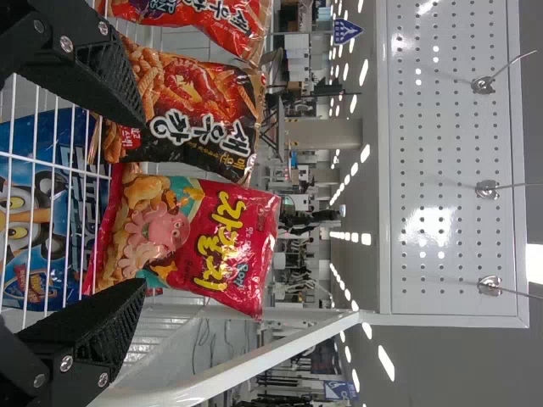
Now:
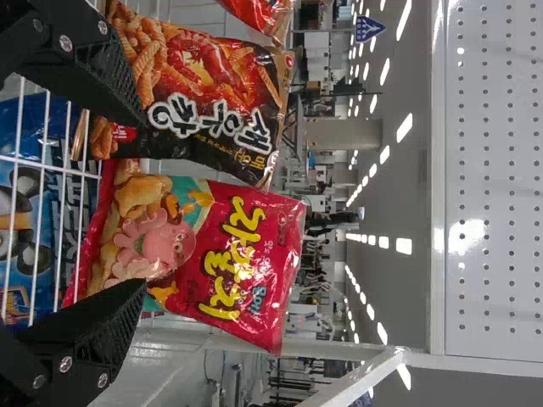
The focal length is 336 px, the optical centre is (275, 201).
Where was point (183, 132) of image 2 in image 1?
[178, 140]
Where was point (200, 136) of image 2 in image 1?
[192, 143]
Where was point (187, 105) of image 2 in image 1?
[181, 119]
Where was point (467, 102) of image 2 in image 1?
[405, 112]
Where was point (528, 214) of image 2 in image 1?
[453, 201]
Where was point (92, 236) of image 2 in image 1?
[106, 225]
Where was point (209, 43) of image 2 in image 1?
[198, 68]
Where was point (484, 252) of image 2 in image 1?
[420, 231]
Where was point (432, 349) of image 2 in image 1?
[381, 310]
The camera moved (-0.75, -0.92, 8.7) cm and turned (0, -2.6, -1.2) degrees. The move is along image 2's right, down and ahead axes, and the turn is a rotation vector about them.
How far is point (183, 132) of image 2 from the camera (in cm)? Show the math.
In image 1: (178, 140)
Lens distortion: small
Corrected for the turn = (178, 140) rotated by (0, 2.6, 1.2) degrees = (196, 139)
Shift in x = 196 − 183 = 13 px
Pixels from centre = 196 − 275 = -79 px
Depth = (focal length × move right − pixels from centre × move ahead) ÷ shift = (336 × (-0.75) − (-79) × 8.7) ÷ 13 = (-252 − (-687.3)) ÷ 13 = 435.3 ÷ 13 = 33.5 cm
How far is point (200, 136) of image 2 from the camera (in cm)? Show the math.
In image 1: (192, 143)
Lens distortion: small
Corrected for the turn = (192, 143) rotated by (0, 2.6, 1.2) degrees = (209, 142)
Shift in x = 209 − 200 = 9 px, too small to triangulate
Depth by eye ≈ 35.1 cm
